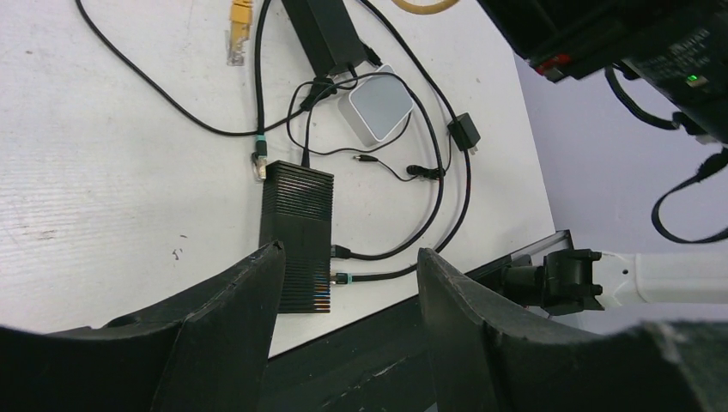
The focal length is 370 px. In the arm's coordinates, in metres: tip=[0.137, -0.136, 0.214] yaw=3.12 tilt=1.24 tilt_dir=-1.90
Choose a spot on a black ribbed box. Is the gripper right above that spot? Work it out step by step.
Black ribbed box: pixel (296, 186)
Where the gripper would land: (188, 276)
Error right in the image ≈ 0.080 m
Error up in the image ≈ 0.087 m
Image right, in the arm's axes = (cos(yaw), sin(yaw)) = (cos(3.12), sin(3.12)) = (-1.000, 0.022)
Image up, in the arm's axes = (-sin(yaw), cos(yaw)) = (-0.022, -1.000)
Move = error right * image right + error up * image up = 0.080 * (-1.000, 0.022) + 0.087 * (-0.022, -1.000) = (-0.082, -0.085) m
Target = tip + move = (0.137, -0.136) + (-0.082, -0.085) = (0.055, -0.221) m
Length of the move = sqrt((-0.082)^2 + (-0.085)^2) = 0.118 m
Lined up (within 0.02 m)? 0.118 >= 0.02, so no
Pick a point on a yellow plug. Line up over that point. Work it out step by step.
Yellow plug: pixel (239, 25)
Where the gripper would land: (188, 276)
Error right in the image ≈ 0.018 m
Error up in the image ≈ 0.249 m
Image right, in the arm's axes = (cos(yaw), sin(yaw)) = (cos(3.12), sin(3.12)) = (-1.000, 0.022)
Image up, in the arm's axes = (-sin(yaw), cos(yaw)) = (-0.022, -1.000)
Move = error right * image right + error up * image up = 0.018 * (-1.000, 0.022) + 0.249 * (-0.022, -1.000) = (-0.023, -0.249) m
Target = tip + move = (0.137, -0.136) + (-0.023, -0.249) = (0.114, -0.385) m
Length of the move = sqrt((-0.023)^2 + (-0.249)^2) = 0.250 m
Already lined up (within 0.02 m)? 0.250 >= 0.02, so no
